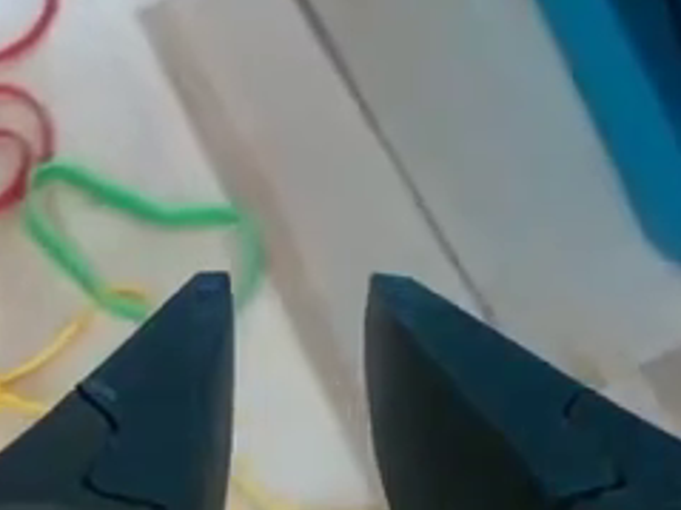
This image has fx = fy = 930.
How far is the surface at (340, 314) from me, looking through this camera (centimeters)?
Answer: 24.4
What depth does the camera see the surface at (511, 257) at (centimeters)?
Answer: 24.2
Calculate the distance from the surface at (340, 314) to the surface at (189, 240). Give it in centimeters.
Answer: 4.6
